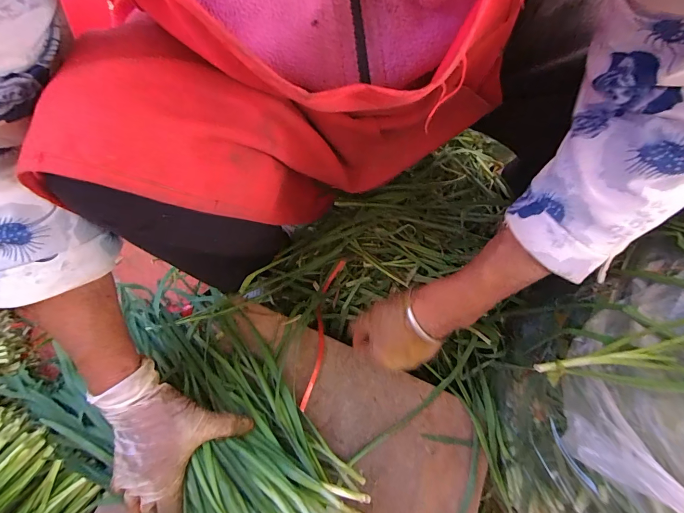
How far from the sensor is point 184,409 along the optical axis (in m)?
0.299

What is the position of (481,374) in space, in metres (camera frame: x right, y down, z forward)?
(0.162, 0.137, 0.394)

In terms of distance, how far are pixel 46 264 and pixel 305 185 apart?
0.266m

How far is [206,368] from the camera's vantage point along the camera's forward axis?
14.45 inches

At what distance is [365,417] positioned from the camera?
1.230ft

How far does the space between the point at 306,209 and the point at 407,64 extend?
255 millimetres

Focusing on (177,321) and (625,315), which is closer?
(625,315)

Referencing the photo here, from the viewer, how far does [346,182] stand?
0.396 meters

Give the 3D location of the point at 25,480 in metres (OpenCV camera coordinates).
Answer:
(-0.302, 0.214, 0.324)

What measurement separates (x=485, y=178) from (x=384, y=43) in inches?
15.57

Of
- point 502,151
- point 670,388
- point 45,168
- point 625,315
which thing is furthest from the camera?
point 502,151

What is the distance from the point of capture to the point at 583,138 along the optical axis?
0.221 metres

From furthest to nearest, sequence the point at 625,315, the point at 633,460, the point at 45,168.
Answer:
1. the point at 625,315
2. the point at 633,460
3. the point at 45,168

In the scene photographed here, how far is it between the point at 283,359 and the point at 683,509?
0.322 metres

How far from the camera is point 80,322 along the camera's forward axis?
255mm

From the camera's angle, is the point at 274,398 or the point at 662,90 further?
the point at 274,398

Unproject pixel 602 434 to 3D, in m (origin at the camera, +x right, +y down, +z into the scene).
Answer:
(0.174, 0.119, 0.226)

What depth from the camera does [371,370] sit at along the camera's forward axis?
0.392 meters

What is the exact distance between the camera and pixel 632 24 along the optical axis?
0.169m

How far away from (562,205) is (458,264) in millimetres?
218

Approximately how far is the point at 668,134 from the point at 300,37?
0.689 ft

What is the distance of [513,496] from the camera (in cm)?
34.8
